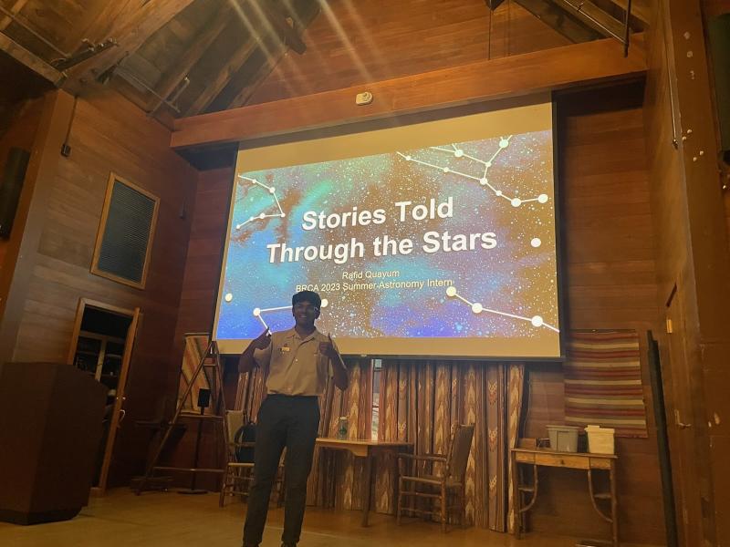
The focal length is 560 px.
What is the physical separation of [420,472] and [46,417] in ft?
9.14

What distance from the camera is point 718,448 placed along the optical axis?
104 inches

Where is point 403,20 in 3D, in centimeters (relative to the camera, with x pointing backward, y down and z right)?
(-599, -271, 42)

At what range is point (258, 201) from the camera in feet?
18.8

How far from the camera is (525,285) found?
14.7 ft

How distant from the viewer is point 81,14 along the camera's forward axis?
4762mm

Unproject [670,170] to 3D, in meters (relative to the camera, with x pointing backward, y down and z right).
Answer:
(-3.48, -0.64, 1.90)

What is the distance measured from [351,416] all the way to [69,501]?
7.37 ft

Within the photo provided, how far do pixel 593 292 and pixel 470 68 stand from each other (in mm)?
2273

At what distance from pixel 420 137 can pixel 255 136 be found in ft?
5.84

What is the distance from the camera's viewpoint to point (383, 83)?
213 inches

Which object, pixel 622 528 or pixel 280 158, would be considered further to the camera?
pixel 280 158

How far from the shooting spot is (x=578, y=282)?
464cm

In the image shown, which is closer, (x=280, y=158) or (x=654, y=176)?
(x=654, y=176)

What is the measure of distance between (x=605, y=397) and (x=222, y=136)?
4461 millimetres

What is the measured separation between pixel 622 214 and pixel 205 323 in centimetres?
418

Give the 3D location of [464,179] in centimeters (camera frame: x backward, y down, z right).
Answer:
(-491, -83, 88)

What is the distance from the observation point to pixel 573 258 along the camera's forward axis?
4715 millimetres

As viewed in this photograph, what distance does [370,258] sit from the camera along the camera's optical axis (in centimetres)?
503

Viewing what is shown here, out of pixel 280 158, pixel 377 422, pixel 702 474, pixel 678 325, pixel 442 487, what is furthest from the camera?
pixel 280 158

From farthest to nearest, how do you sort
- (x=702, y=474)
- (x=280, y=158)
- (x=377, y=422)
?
(x=280, y=158) > (x=377, y=422) > (x=702, y=474)

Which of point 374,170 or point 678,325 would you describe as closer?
point 678,325

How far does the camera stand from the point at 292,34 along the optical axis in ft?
20.8
